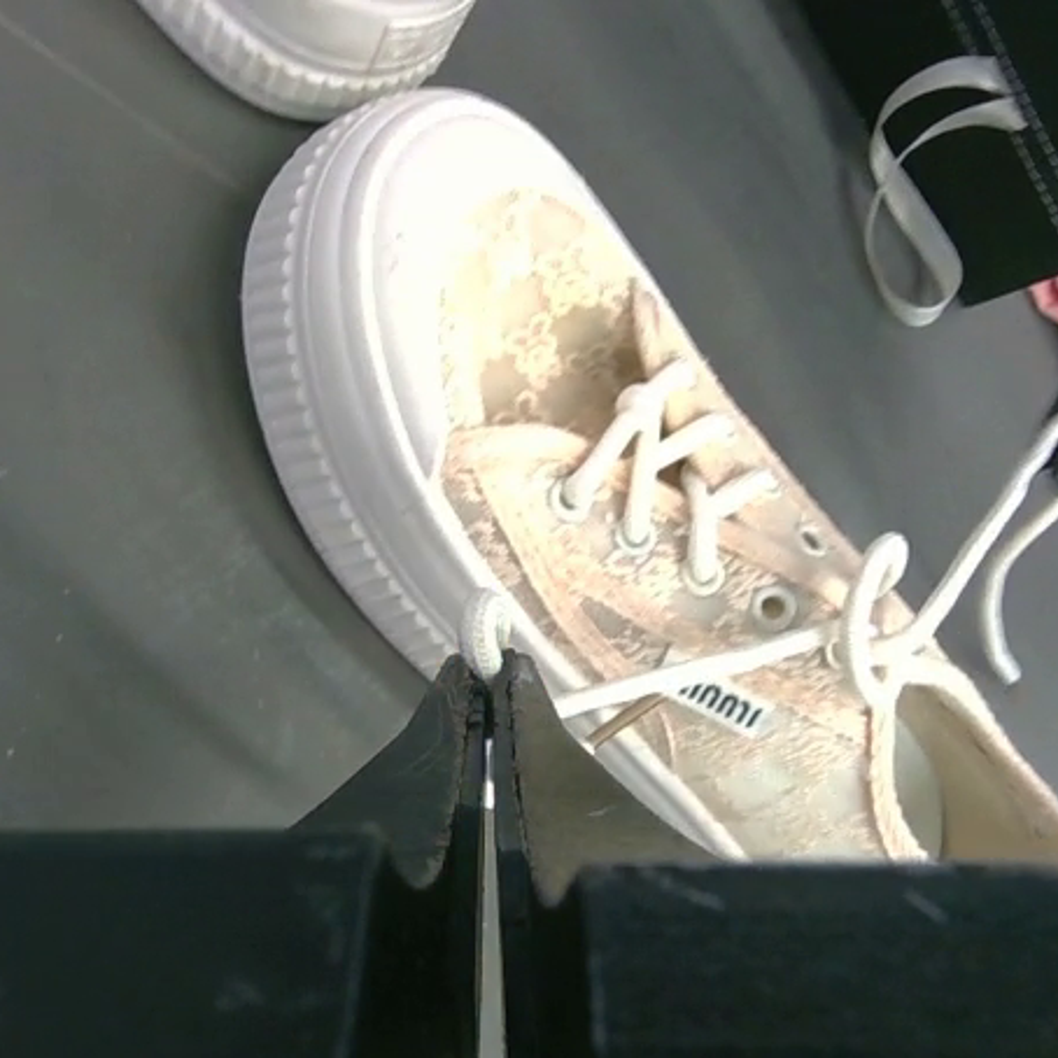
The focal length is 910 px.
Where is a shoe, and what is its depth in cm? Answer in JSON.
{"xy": [490, 408], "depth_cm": 19.2}
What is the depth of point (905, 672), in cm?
19.7
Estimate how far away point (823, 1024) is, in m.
0.030
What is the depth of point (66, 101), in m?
0.191
